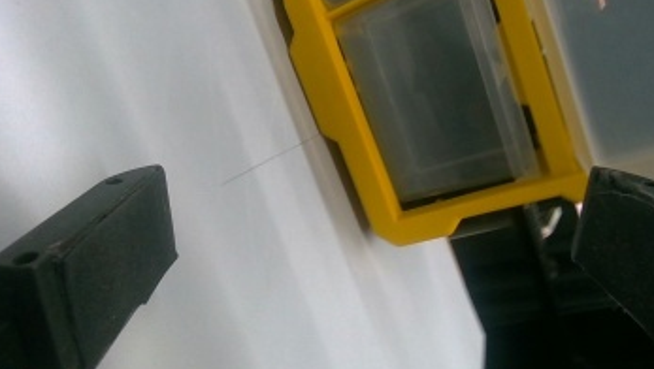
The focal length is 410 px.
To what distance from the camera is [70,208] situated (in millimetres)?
70

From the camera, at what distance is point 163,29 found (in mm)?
148

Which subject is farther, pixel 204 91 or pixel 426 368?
pixel 426 368

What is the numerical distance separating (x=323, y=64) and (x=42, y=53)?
0.456 ft

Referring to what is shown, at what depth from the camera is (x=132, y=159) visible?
123 millimetres

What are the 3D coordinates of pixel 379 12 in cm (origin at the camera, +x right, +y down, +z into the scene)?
(2.8, -9.2, 21.5)

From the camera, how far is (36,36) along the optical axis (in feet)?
0.349

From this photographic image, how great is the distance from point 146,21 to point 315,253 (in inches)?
4.77

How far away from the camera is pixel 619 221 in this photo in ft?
0.223

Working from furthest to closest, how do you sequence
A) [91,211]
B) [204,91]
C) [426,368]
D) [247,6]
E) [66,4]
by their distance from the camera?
[426,368]
[247,6]
[204,91]
[66,4]
[91,211]

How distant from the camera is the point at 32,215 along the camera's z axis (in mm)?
96

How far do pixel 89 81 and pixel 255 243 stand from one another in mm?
80

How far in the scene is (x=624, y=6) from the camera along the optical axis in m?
0.173

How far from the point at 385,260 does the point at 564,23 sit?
0.167m

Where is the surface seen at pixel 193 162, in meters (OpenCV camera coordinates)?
(-0.047, -0.008, 0.144)

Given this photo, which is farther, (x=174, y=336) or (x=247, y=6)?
(x=247, y=6)

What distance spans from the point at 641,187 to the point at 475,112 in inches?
5.96

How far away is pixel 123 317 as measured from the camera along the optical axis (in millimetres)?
76

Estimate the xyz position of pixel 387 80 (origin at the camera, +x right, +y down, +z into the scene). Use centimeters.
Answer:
(3.4, -5.8, 22.6)

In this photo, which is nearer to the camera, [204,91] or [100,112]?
[100,112]

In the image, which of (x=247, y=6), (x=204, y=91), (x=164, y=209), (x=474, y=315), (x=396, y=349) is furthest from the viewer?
(x=474, y=315)

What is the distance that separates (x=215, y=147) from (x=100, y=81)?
0.152ft

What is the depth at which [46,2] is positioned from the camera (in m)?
0.111
